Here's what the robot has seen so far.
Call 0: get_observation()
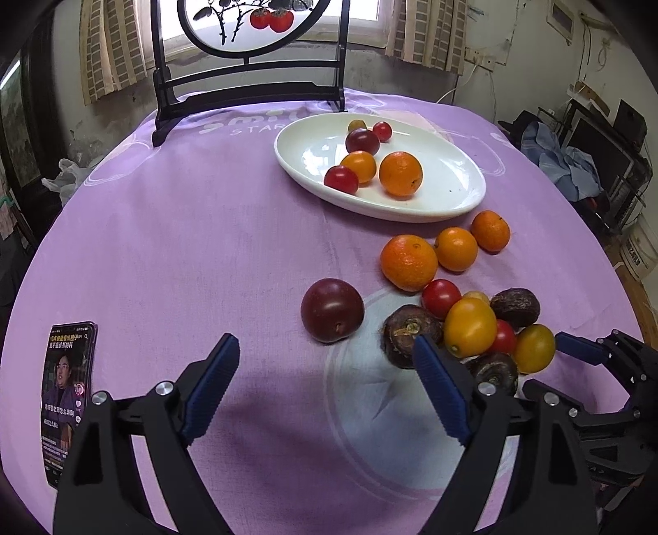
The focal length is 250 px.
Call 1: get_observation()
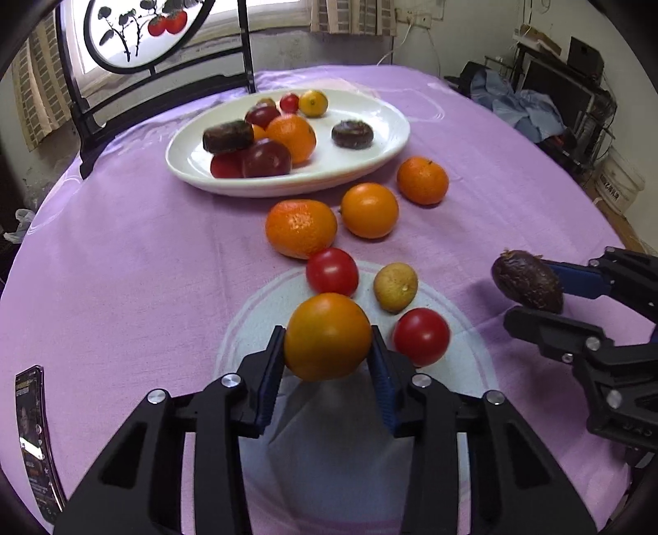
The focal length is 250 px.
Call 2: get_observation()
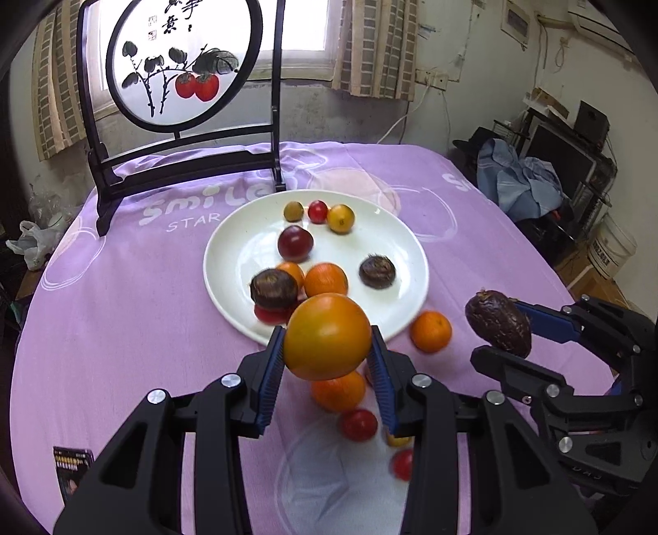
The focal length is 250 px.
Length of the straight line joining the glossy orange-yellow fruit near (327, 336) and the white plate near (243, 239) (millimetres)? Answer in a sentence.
A straight line from the glossy orange-yellow fruit near (327, 336) to the white plate near (243, 239) would be 249 mm long.
